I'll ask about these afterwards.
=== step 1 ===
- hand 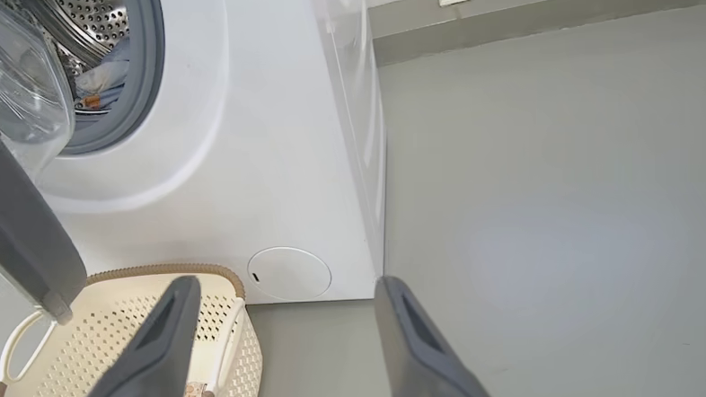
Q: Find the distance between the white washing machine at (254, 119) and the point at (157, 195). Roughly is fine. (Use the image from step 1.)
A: Roughly 16 centimetres in a straight line.
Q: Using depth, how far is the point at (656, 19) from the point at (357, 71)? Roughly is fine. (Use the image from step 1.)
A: It comes to 86 centimetres.
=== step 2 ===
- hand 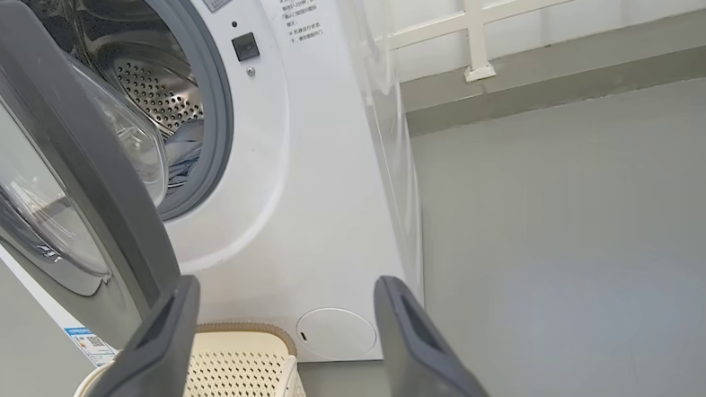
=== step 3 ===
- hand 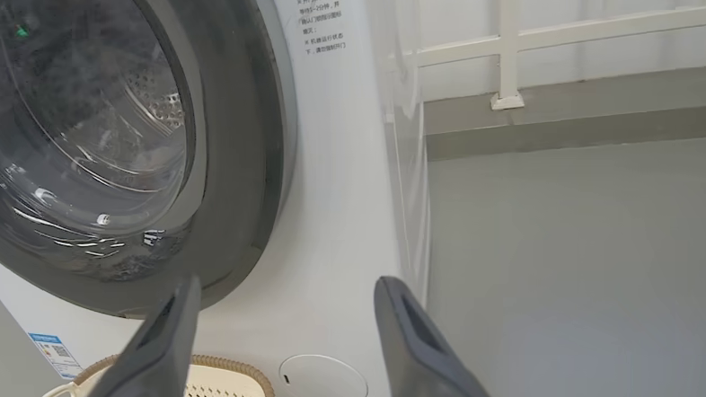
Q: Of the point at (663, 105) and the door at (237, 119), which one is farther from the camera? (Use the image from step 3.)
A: The point at (663, 105) sits farther back.
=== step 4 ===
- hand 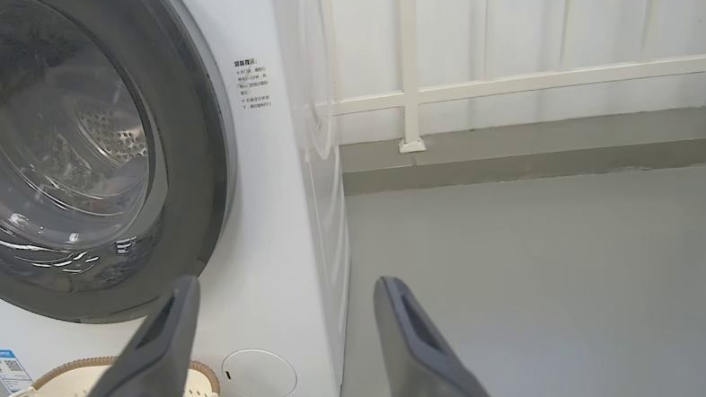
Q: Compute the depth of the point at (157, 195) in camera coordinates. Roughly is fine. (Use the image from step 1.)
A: The camera is 47 centimetres from the point at (157, 195).
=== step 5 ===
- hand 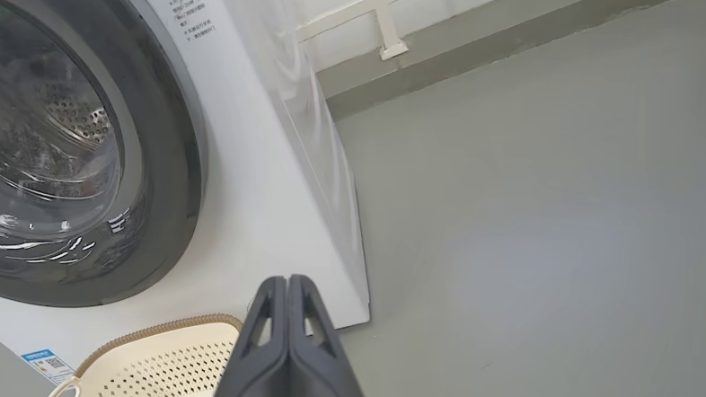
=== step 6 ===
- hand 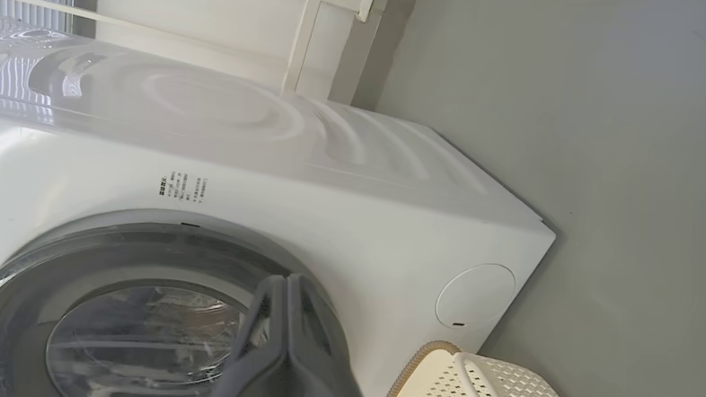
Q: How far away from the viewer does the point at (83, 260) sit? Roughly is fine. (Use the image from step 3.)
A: About 44 centimetres from the camera.
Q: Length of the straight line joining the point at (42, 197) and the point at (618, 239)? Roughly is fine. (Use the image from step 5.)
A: Straight line: 75 centimetres.
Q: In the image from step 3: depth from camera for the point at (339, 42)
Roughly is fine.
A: That's 31 centimetres.
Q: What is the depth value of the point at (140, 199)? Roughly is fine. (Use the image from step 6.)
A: Around 39 centimetres.
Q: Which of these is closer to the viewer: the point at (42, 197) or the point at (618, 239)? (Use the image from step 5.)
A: Pretty sure it's the point at (42, 197).
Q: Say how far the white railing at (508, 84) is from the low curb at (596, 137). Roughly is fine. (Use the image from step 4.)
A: I'd say 27 centimetres.
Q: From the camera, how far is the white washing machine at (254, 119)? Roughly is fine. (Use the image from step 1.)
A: The camera is 40 centimetres from the white washing machine at (254, 119).
